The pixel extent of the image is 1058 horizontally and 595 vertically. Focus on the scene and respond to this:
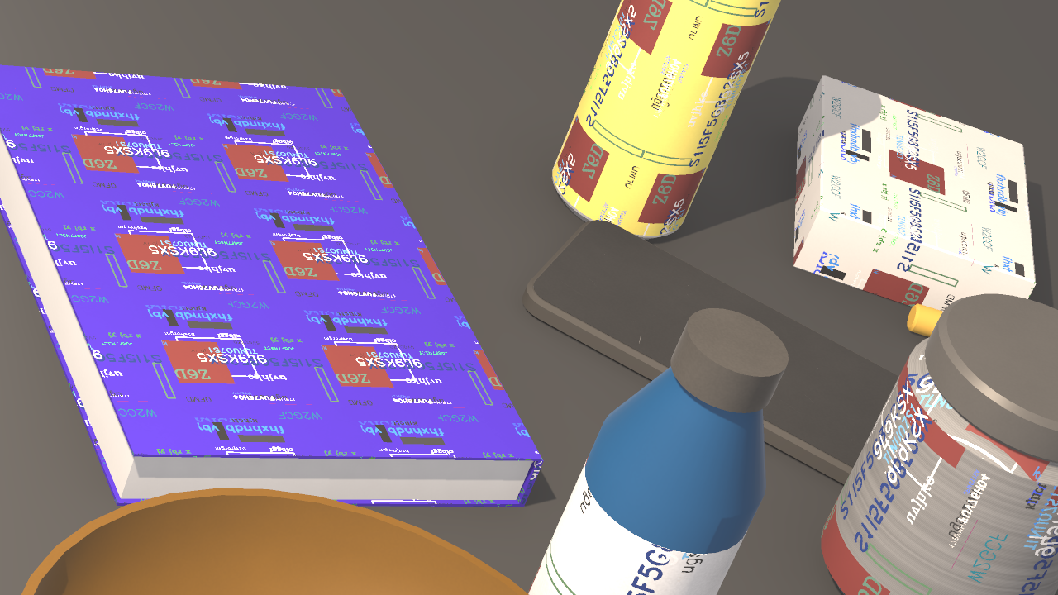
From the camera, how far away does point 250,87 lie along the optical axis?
1121 millimetres

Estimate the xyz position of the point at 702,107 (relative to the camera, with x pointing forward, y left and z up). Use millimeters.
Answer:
(1129, -63, 69)

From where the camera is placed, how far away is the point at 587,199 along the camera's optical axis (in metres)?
1.15

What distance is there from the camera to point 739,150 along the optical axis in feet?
4.09

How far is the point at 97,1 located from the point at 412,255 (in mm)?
189

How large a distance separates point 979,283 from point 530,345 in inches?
7.77

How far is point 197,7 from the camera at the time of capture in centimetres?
119.5

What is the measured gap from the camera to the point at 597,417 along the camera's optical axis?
1.06 meters

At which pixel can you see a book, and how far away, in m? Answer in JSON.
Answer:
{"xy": [246, 296], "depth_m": 1.016}

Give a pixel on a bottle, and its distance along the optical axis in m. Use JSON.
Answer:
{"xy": [673, 471], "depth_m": 0.865}

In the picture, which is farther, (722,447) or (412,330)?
(412,330)

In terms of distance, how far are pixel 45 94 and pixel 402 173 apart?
0.14 m

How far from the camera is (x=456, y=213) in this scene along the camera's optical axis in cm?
113.8

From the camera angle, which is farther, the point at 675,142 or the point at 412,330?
the point at 675,142

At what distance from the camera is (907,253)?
1179mm

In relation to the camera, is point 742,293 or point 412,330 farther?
point 742,293

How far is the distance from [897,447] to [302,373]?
0.625 ft

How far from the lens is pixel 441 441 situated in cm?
98.7

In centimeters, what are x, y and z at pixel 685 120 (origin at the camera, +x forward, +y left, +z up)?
(113.0, -5.7, 6.4)
